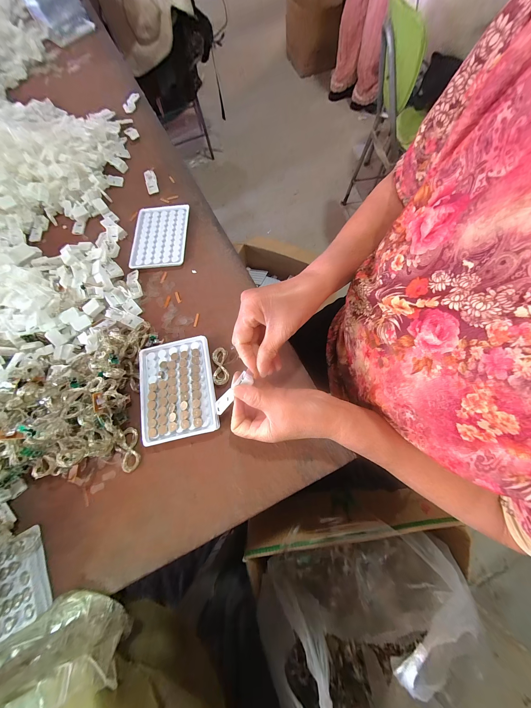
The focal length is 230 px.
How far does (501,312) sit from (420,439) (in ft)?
0.471

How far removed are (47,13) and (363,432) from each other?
1.307 m

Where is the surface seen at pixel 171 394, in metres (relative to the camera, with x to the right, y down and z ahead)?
(-0.122, 0.052, 0.301)

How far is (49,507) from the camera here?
0.295 meters

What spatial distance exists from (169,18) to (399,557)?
1.927m

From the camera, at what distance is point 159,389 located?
305 millimetres

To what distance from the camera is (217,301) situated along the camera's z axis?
0.367 metres

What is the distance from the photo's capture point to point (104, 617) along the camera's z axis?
24.8cm

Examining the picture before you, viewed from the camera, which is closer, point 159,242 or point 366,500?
point 159,242

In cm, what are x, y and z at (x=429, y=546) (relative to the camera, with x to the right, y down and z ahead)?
(28.7, 33.7, 40.4)

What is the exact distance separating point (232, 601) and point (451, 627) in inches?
20.24

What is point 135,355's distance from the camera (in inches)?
13.29

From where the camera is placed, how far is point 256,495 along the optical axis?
273 millimetres

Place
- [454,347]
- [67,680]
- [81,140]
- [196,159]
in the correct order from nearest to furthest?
[454,347] < [67,680] < [81,140] < [196,159]

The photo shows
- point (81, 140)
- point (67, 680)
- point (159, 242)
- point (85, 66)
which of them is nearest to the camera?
point (67, 680)

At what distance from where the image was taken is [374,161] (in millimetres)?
1388

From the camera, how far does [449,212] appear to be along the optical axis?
0.173 meters

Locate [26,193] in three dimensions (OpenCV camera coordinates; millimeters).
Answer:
(-441, -295, 425)

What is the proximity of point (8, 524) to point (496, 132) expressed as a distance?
593mm

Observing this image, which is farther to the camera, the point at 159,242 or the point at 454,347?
the point at 159,242

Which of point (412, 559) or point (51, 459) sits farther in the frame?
point (412, 559)

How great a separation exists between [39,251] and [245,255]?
2.634 ft

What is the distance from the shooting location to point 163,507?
0.280 metres
